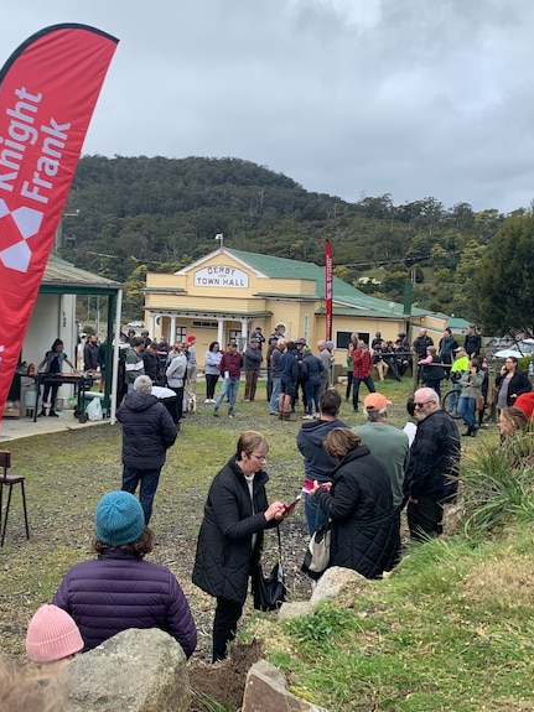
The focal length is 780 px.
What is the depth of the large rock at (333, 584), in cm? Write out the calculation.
Edge pixels: (309, 603), (359, 573)
Real size ≈ 34.9 cm
Size in pixels = √((359 - 309)² + (603 - 573)²) = 58 px
Depth = focal length × real size / size in pixels = 780 × 34.9 / 58 = 469.3 cm
